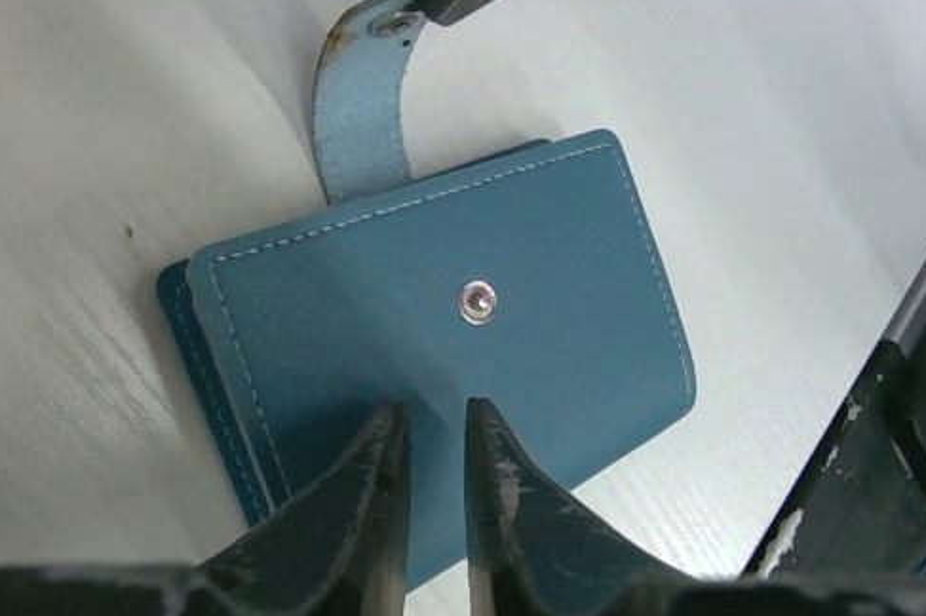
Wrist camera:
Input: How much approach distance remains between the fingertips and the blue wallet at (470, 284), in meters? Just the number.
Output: 0.029
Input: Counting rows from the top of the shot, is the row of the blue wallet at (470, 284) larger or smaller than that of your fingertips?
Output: smaller
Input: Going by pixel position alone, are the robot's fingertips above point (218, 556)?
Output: yes
